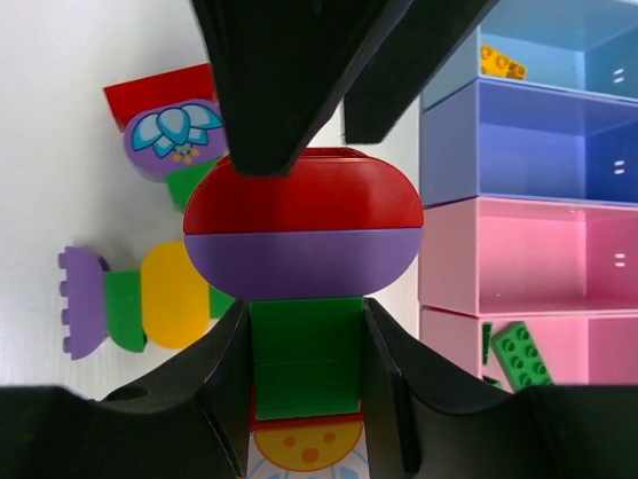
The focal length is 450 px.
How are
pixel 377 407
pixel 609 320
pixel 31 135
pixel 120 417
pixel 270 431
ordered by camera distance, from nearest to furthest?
pixel 120 417 < pixel 377 407 < pixel 270 431 < pixel 31 135 < pixel 609 320

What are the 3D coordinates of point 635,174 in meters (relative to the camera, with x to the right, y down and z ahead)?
(0.242, -0.049, 0.343)

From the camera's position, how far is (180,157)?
0.873 ft

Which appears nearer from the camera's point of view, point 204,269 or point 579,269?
point 204,269

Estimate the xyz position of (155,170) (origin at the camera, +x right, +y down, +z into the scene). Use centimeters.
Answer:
(-9.6, -4.0, 26.3)

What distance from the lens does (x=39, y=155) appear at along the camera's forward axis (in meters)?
0.272

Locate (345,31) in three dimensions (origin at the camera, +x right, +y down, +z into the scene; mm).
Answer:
(5, -36, 78)

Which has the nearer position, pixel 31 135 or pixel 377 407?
pixel 377 407

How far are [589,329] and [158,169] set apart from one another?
1.198 ft

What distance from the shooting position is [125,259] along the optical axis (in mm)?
283

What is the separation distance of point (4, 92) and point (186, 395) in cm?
28.3

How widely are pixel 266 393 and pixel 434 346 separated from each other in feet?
0.722

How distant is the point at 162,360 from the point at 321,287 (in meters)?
0.205

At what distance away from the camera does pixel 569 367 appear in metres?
0.377

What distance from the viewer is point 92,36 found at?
28.3cm

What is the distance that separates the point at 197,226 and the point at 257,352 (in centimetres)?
3.8

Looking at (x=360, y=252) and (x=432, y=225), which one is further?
(x=432, y=225)

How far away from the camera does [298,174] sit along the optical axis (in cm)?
11.3

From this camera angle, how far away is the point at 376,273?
12.3 cm

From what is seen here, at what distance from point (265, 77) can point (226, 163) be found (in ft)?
0.097

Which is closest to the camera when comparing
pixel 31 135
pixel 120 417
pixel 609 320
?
pixel 120 417

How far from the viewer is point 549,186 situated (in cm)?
37.7

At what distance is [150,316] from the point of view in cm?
25.7
